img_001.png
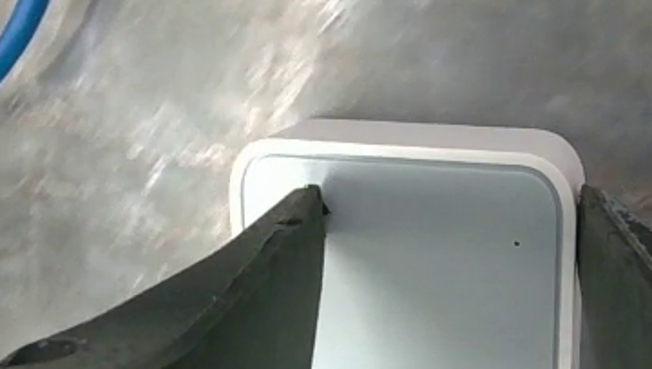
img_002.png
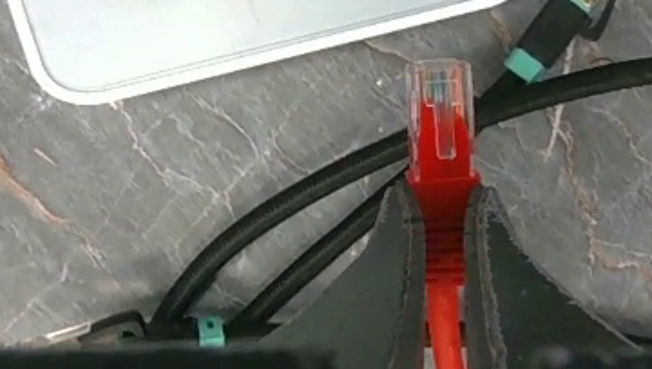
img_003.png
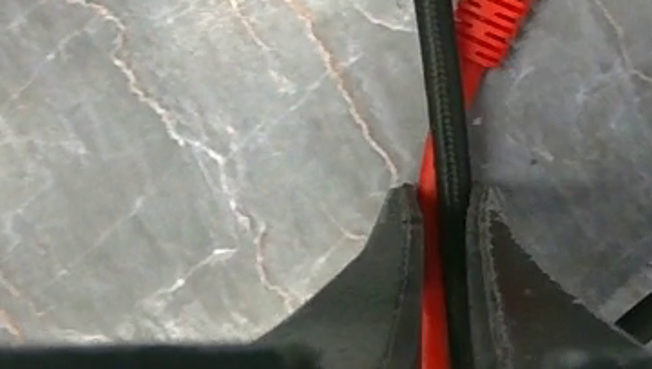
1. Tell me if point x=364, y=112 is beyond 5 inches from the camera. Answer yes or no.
yes
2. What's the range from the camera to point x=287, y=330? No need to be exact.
about 3 inches
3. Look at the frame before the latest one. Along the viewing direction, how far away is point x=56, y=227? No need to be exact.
about 8 inches
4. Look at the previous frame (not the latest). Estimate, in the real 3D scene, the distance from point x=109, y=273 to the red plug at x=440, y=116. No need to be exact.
about 4 inches
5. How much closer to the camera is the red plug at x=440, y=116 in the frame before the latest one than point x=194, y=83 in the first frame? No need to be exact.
2 inches
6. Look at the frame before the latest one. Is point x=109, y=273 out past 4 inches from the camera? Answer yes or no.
yes
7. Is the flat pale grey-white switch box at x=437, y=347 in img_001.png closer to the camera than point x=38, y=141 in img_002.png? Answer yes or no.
yes
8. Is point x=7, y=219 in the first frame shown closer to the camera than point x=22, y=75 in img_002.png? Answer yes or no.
no
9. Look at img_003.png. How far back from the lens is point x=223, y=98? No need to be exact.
about 6 inches
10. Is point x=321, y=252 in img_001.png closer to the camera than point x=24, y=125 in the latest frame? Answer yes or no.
yes
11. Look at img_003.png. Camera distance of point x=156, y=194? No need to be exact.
about 7 inches
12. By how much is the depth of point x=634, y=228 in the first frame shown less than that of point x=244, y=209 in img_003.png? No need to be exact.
2 inches
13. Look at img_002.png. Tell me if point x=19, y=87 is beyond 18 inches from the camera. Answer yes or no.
no
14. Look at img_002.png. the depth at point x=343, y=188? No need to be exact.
about 7 inches
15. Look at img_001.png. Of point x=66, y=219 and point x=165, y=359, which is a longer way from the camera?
point x=66, y=219
